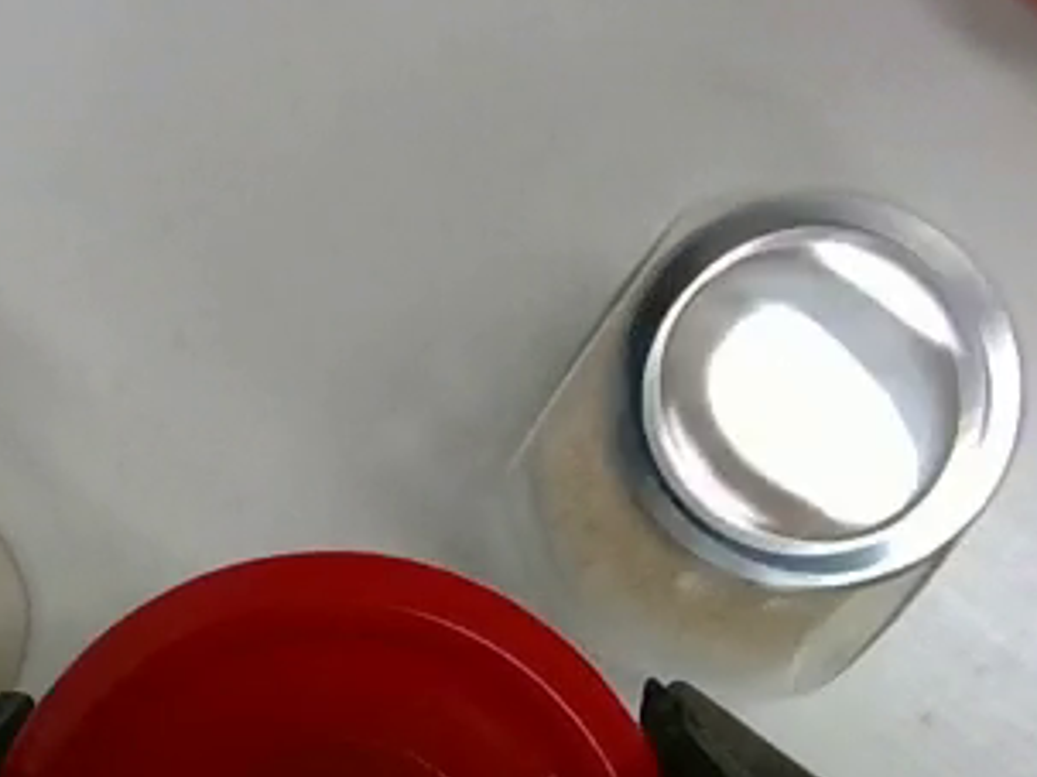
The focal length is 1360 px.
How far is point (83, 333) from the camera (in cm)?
34.2
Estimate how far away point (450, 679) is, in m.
0.123
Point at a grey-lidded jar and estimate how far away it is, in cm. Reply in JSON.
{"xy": [782, 426], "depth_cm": 22.7}
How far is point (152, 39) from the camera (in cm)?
34.8
